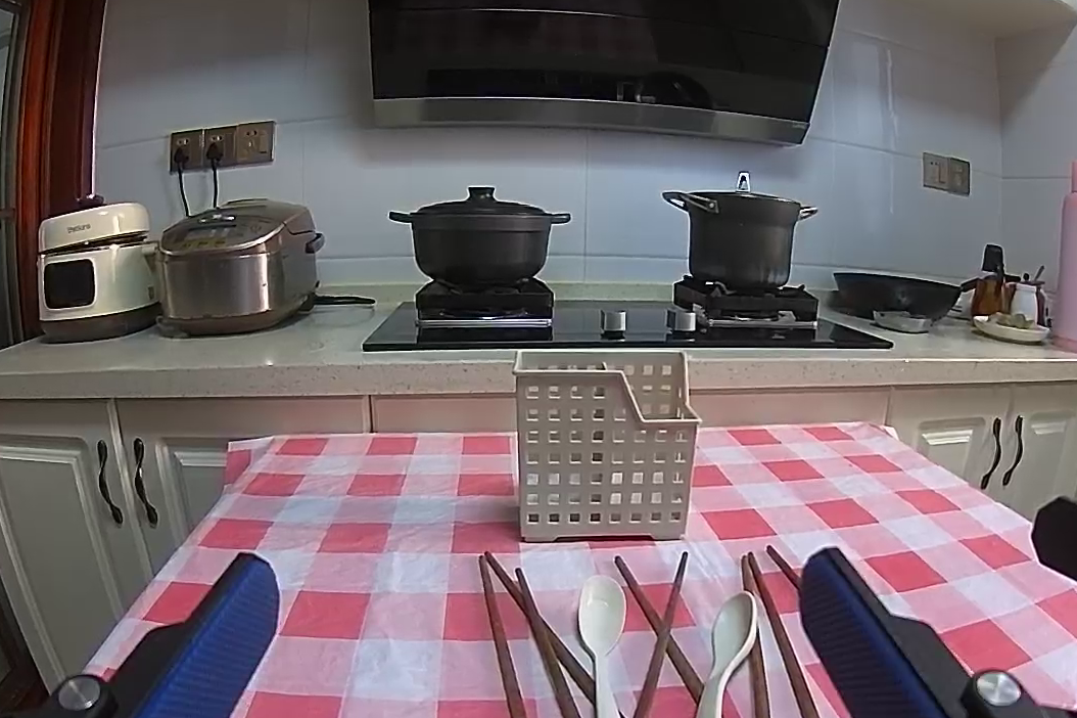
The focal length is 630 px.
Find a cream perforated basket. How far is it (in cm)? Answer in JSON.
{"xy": [607, 431], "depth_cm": 49.1}
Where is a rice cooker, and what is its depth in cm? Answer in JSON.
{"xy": [96, 282], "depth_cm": 88.9}
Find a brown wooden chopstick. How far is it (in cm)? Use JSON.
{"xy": [664, 634], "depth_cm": 38.5}
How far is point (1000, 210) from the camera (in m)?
1.393
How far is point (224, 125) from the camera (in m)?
1.184
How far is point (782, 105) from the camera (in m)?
1.165
